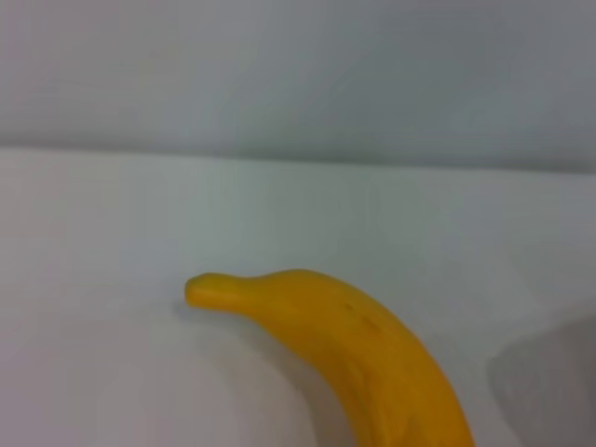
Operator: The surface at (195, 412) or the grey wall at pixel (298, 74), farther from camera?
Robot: The grey wall at pixel (298, 74).
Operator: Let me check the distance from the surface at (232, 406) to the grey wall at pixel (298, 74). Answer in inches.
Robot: 8.5 inches.
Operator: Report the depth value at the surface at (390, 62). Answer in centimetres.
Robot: 37.1 centimetres.
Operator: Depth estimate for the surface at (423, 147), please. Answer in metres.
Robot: 0.435 metres.
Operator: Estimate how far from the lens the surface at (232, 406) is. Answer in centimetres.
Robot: 22.9 centimetres.
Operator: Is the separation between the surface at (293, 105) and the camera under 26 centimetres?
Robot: No.
